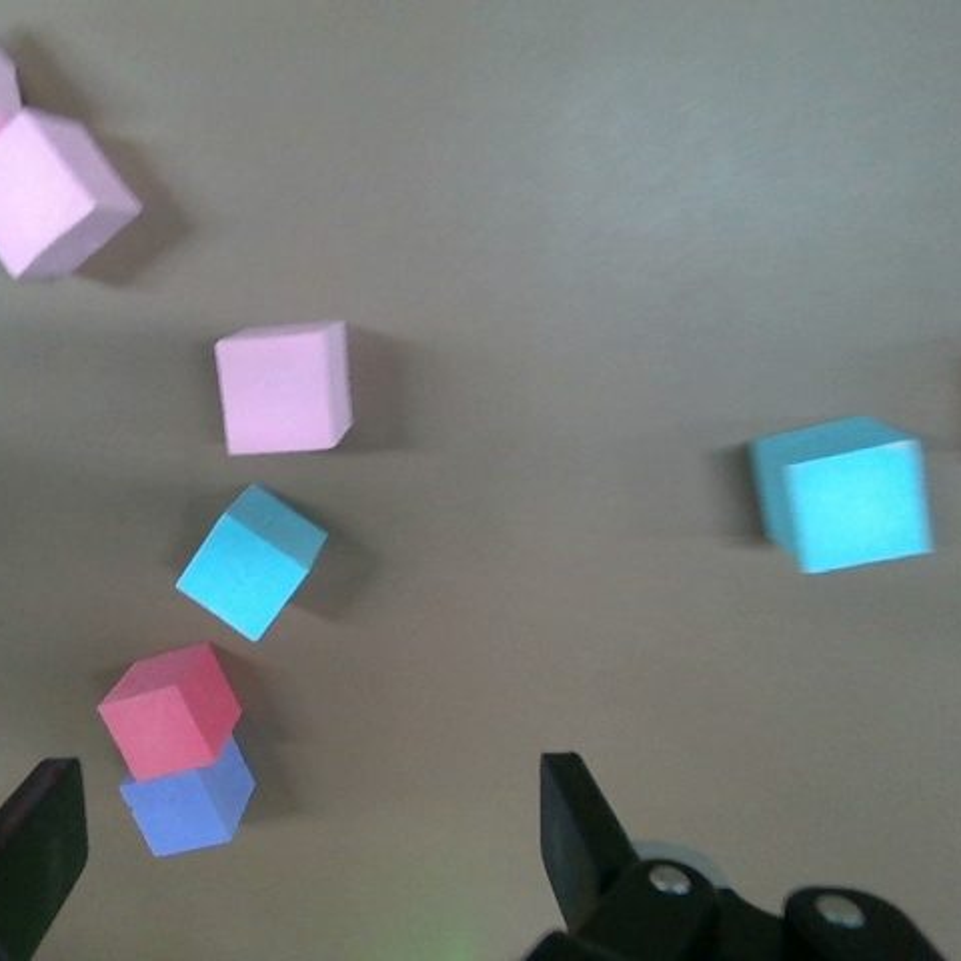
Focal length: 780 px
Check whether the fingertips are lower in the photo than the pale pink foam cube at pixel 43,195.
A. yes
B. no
A
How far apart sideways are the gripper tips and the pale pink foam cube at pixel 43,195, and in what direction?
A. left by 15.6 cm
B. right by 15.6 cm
A
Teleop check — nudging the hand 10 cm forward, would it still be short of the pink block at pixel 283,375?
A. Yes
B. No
A
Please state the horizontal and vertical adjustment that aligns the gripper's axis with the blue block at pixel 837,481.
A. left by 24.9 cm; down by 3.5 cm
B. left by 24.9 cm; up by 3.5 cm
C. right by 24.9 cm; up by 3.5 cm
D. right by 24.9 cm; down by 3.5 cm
C
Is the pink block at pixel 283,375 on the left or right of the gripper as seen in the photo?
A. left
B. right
A
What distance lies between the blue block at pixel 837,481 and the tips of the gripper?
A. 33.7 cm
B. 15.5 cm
A
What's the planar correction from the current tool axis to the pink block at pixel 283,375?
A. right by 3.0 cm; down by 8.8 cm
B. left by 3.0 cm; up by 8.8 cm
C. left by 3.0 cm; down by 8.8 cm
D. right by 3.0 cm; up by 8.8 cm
B
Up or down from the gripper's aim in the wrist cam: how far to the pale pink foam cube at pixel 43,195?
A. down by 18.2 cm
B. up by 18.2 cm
B
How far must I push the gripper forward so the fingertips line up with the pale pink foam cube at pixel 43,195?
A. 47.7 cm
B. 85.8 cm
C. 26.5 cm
C
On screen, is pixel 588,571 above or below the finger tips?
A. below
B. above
B
